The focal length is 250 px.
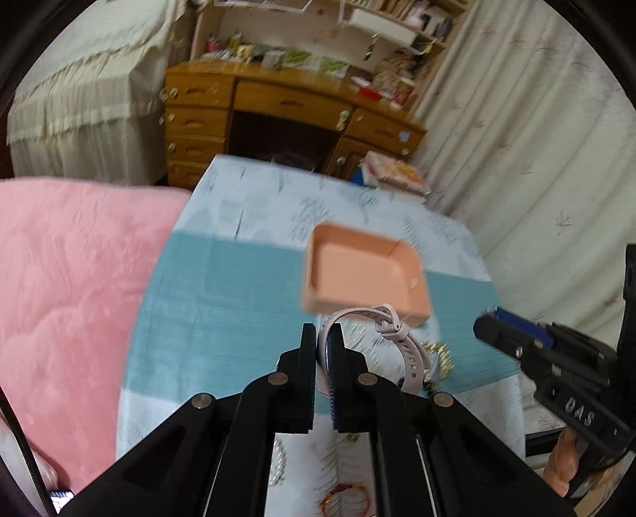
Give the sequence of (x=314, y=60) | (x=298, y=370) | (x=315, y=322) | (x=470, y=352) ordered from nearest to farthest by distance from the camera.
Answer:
(x=298, y=370)
(x=315, y=322)
(x=470, y=352)
(x=314, y=60)

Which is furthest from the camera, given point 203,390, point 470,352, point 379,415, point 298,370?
point 470,352

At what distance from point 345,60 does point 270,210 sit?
1.283 metres

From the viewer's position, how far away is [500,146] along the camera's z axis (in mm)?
552

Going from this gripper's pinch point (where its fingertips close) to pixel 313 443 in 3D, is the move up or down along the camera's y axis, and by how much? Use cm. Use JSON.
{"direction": "down", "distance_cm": 15.6}

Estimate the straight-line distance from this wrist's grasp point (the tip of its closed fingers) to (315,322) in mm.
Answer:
180

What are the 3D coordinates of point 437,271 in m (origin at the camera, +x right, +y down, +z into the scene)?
(0.238, 0.002, 0.440)

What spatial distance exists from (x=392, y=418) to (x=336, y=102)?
1.045 metres

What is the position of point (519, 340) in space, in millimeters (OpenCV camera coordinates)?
(123, 43, 105)

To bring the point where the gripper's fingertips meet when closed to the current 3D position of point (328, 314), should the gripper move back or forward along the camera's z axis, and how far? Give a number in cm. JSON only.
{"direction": "forward", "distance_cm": 18.1}

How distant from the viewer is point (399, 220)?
0.490 meters

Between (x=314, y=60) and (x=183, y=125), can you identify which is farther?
(x=314, y=60)

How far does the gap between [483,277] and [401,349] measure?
1.632 ft

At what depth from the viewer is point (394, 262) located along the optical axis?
1.334 ft

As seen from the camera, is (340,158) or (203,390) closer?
(203,390)

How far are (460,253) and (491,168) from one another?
357mm

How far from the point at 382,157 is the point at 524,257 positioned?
0.660m

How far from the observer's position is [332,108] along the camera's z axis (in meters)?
0.838

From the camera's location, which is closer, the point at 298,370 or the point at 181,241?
the point at 298,370

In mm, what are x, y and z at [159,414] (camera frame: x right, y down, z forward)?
(-168, 154, 187)

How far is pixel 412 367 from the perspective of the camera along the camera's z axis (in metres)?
0.128

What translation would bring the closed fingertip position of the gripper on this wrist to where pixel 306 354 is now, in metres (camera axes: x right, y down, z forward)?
(-0.004, 0.001, -0.030)

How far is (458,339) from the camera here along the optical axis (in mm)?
361

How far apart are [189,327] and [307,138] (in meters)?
1.251

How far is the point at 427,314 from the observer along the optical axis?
309mm

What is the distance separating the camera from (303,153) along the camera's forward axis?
1.305 m

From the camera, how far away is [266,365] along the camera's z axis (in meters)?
0.259
